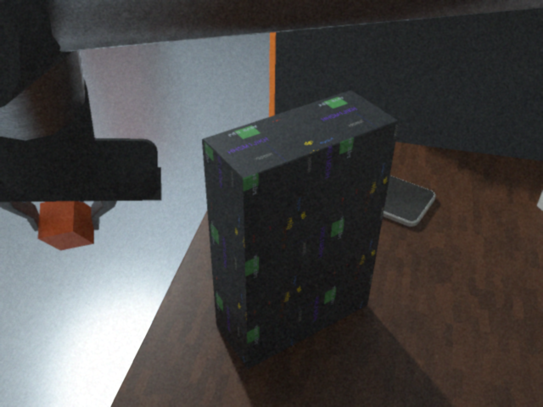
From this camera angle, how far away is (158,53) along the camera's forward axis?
2842 mm

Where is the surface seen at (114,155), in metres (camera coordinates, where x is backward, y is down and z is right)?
(-0.353, -0.029, -0.095)

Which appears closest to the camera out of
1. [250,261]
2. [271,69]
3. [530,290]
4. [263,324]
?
[250,261]

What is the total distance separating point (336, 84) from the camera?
106.3 centimetres

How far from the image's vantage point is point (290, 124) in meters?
0.46

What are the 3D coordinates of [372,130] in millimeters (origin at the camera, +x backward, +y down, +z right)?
(-459, -58, 80)

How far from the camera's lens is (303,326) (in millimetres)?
563

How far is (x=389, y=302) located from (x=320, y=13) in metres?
0.46

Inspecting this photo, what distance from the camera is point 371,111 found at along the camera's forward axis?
481 mm

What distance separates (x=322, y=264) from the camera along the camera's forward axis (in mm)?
522

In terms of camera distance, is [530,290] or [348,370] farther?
[530,290]

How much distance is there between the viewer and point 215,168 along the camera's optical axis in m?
0.44

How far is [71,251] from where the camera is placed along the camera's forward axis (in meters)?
1.77

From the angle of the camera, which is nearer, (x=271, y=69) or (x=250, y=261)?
(x=250, y=261)

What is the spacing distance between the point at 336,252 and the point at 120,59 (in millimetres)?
2503

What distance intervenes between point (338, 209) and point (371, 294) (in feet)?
0.56

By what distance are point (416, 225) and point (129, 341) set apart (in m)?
1.03

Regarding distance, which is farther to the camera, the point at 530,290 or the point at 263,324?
the point at 530,290

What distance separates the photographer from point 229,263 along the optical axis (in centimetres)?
49.1

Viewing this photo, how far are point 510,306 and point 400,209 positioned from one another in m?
0.17

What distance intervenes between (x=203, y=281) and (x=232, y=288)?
0.14 meters

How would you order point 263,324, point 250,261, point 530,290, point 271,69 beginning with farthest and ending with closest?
1. point 271,69
2. point 530,290
3. point 263,324
4. point 250,261

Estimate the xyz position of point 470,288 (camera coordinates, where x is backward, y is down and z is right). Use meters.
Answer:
(-0.632, 0.092, 0.215)
